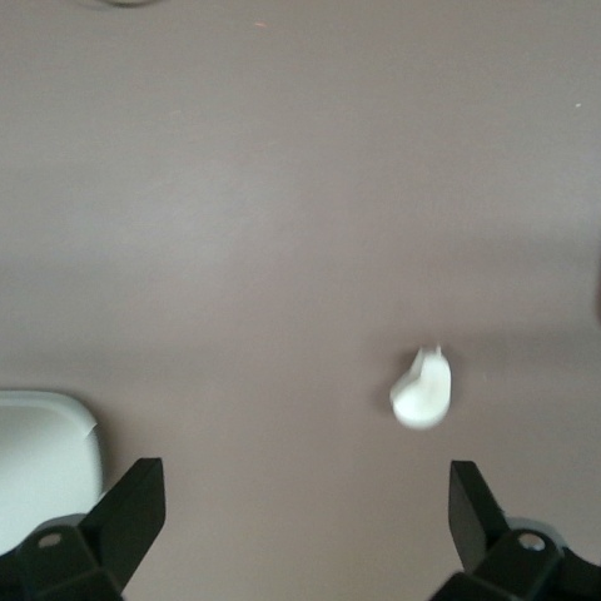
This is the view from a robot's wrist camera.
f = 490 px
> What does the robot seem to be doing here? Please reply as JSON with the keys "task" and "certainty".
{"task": "possibly reaching to pick up a small item from a flat surface, with the gripper open", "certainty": "low"}
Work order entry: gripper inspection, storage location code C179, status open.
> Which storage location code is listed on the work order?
The work order lists storage location code C179.
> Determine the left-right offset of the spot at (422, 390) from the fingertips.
About 8.4 centimeters to the right.
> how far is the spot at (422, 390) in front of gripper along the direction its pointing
25.3 centimeters in the pointing direction.
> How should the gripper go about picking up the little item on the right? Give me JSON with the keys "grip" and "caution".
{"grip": "centre the open fingers over it and close gently on its sides", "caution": "it is rounded and may slip or roll, so avoid squeezing hard or pushing it"}
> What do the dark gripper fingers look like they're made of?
They look like black plastic, though I can't be certain from the photo.
